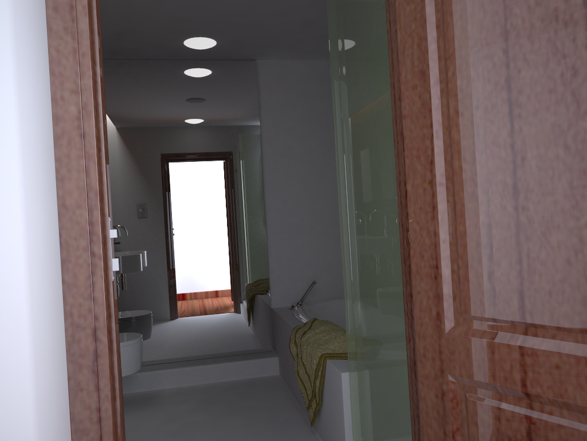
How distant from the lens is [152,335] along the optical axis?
3640 mm

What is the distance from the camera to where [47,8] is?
1.03 meters

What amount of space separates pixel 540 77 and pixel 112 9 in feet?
8.38

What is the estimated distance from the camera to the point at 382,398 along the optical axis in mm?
1831

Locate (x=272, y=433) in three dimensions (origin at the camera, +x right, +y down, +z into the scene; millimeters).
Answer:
(-112, 1105, 2637)

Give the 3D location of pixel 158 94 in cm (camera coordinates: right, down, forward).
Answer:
(-98, -91, 367)

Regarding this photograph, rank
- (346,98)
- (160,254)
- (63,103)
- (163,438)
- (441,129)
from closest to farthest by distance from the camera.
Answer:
(63,103) → (441,129) → (346,98) → (163,438) → (160,254)

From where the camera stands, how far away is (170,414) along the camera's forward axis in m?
2.99

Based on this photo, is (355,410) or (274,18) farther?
(274,18)

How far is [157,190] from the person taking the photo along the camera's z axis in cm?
366

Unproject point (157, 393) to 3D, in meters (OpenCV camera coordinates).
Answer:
(-0.91, 1.16, 3.40)

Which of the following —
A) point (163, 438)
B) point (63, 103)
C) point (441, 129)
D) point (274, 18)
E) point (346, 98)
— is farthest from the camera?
point (274, 18)

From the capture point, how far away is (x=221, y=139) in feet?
12.3

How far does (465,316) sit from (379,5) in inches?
42.2

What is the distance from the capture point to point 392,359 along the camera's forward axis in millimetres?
1714

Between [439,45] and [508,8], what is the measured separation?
0.54ft

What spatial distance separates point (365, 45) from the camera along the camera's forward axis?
1792mm

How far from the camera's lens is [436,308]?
113 centimetres

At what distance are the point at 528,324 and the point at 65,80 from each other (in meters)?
1.03

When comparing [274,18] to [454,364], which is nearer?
[454,364]

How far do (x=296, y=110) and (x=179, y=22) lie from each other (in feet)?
3.81

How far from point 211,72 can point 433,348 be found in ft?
10.1
